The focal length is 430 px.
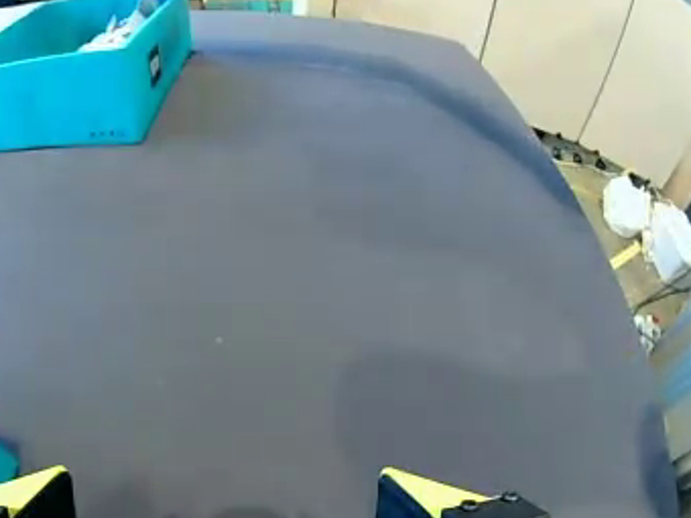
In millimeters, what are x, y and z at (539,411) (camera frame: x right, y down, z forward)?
(187, 129, 351)

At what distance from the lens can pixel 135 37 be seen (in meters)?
0.426

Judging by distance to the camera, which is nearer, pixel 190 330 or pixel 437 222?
pixel 190 330

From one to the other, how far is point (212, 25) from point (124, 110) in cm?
53.8

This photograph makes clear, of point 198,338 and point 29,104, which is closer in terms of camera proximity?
point 198,338

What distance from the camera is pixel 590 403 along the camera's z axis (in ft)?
1.214

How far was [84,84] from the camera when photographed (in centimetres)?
41.6

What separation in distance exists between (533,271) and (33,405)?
0.522 metres

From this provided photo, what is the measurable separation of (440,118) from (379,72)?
17.4cm

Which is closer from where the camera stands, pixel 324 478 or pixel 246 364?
pixel 324 478

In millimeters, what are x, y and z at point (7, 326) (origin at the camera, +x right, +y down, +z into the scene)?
(-298, 54, 293)

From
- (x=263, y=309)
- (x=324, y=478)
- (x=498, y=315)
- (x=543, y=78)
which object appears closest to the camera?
(x=324, y=478)

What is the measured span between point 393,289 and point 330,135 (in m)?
0.264

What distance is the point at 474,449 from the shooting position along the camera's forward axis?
0.315 meters

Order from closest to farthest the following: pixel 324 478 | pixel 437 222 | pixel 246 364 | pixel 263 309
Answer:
pixel 324 478, pixel 246 364, pixel 263 309, pixel 437 222

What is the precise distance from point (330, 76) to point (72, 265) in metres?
0.546

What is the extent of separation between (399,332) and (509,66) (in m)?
2.280

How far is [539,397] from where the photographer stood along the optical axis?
0.362 m

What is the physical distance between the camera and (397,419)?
32.0 cm

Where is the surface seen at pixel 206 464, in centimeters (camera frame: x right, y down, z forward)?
(-9.2, 14.4, 26.4)

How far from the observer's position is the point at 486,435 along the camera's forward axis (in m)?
0.326

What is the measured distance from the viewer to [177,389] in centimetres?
29.8

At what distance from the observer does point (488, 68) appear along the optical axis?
2.152 m
